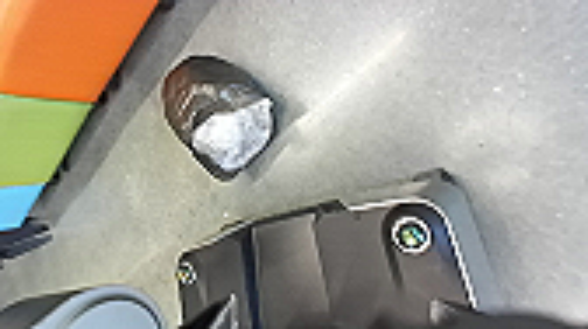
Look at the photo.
the dark trash bag width (real):
32 cm
depth reading for the dark trash bag:
82 cm
